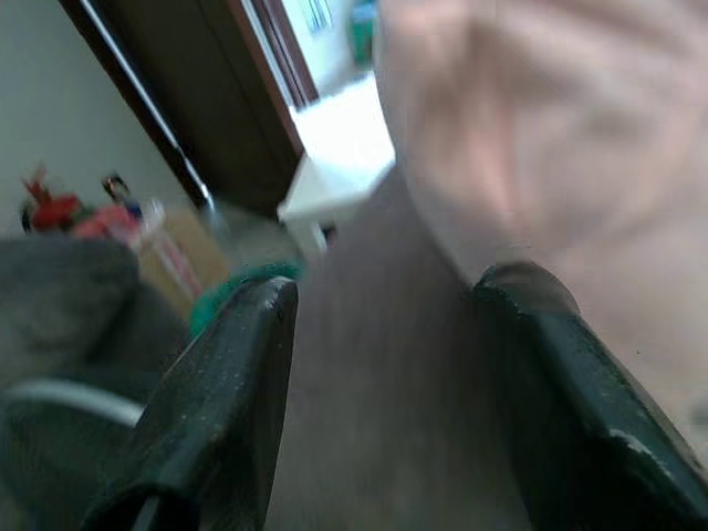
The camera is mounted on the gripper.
At what distance from the camera does the spot at pixel x=249, y=29 appear? Measure in metres. A rough figure will do. Tell me briefly.
I'd estimate 1.01m.
Which is the far one, the spot at pixel x=201, y=273 or the spot at pixel x=490, y=116? Tell me briefly.
The spot at pixel x=201, y=273 is the farther one.
Could you estimate how far the spot at pixel x=527, y=178 is from the camera? Measure in metres. A rough figure will do. Tell me briefly.
Looks like 0.15m.
The spot at pixel x=527, y=178 to the spot at pixel x=201, y=273, how far? Measure in metres. A rough figure will do. Tell me briefly.
It comes to 0.96m.
For the spot at pixel x=486, y=31 and the spot at pixel x=542, y=379, which is farther from the camera? Tell me briefly.
The spot at pixel x=486, y=31 is further.
Judging from the image, how far is the spot at pixel x=490, y=116 from the spot at pixel x=249, y=29? Measure in metres. A rough figure will do. Tell me briefly.
Looks like 1.03m.
Tell me how far into the scene the spot at pixel x=561, y=81 sits, measured from the camera. Measure in metres. A rough figure will do. Tell me briefly.
Approximately 0.14m.
Could you tell me how far apart the spot at pixel x=486, y=31 and the spot at pixel x=561, y=81 really are? Measure in metres. A rough figure will do. Tell me briefly.
Somewhere around 0.03m.
